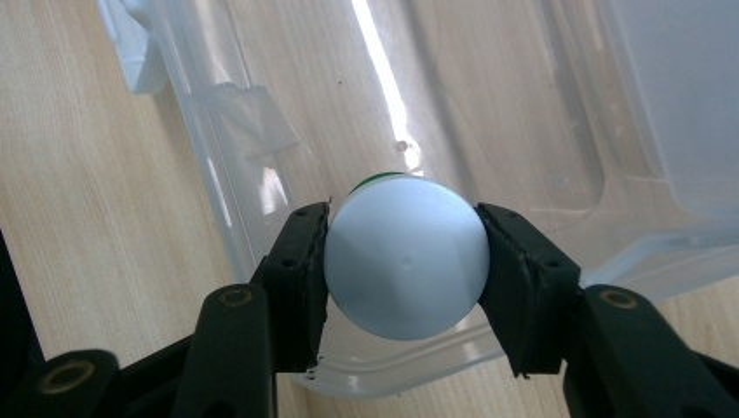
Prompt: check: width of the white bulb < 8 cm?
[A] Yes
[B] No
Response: [A]

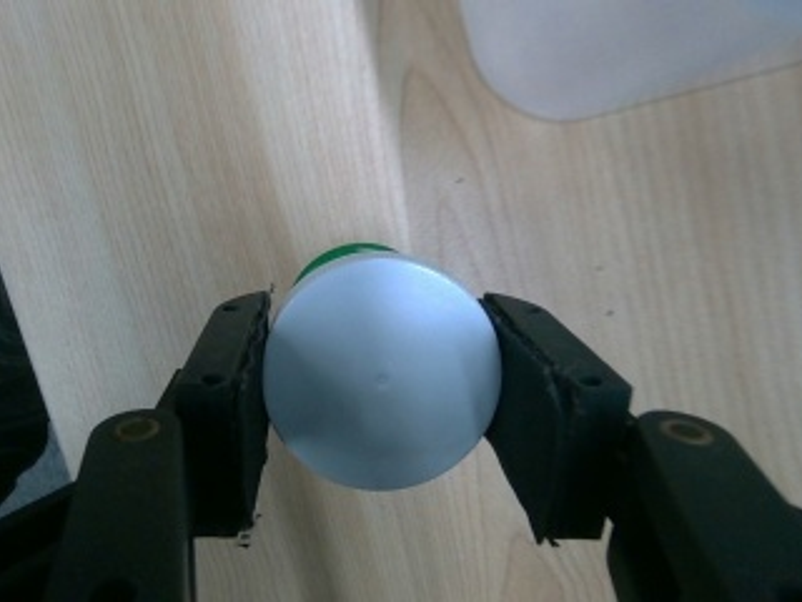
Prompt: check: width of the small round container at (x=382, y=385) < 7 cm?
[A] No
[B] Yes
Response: [B]

